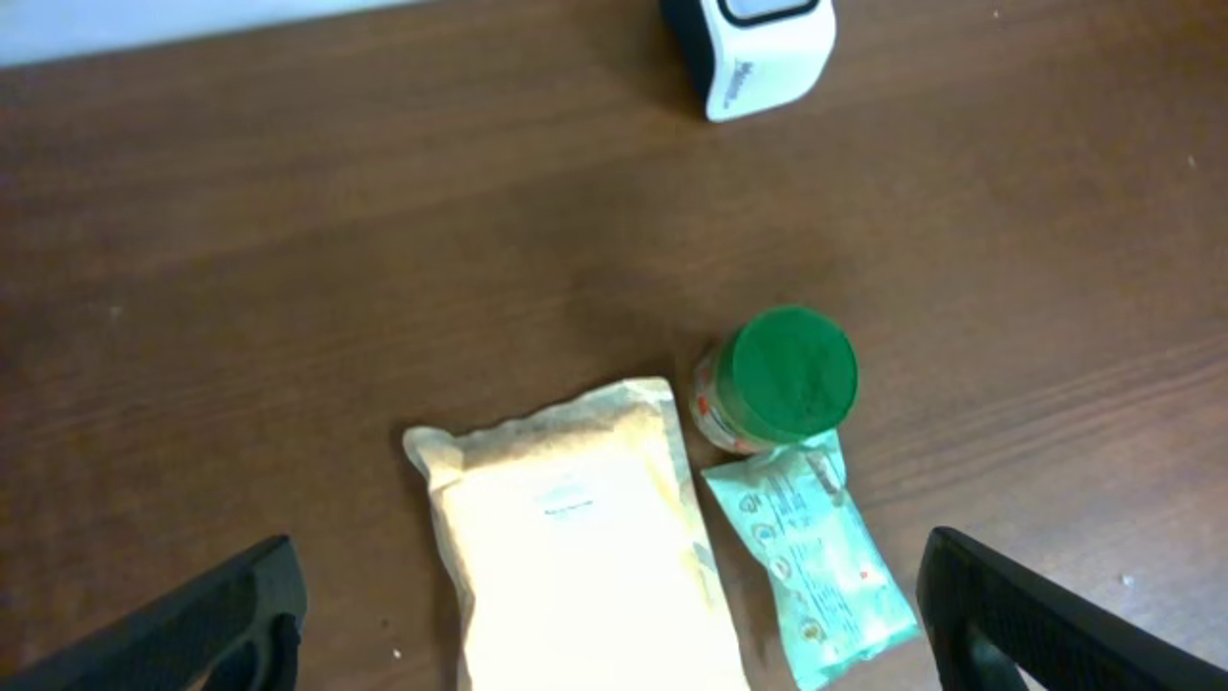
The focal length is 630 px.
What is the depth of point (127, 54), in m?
0.380
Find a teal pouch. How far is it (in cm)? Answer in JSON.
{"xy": [847, 617], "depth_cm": 32.1}
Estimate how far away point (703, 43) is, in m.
0.390
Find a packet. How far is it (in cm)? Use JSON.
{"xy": [568, 524], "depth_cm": 32.4}
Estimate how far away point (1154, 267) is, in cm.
45.7
